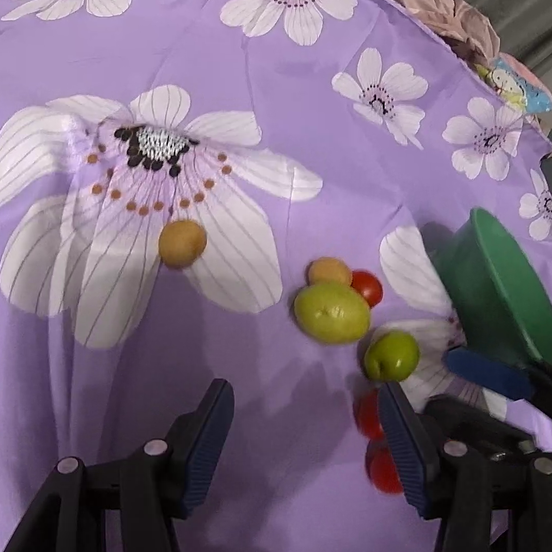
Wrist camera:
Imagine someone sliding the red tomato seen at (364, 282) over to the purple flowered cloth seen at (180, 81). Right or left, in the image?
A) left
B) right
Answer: A) left
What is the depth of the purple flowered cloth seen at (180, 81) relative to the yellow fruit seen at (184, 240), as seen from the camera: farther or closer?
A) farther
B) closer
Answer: A) farther
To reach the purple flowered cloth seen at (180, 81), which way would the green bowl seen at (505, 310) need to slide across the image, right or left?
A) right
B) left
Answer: B) left
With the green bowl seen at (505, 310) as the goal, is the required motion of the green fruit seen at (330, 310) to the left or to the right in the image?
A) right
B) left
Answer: A) right
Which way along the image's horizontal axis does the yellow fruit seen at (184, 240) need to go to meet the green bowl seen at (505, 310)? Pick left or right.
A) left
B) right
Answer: B) right
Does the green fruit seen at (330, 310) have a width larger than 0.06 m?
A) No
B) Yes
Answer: A) No
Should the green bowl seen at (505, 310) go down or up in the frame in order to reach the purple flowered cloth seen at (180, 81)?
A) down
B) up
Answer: B) up
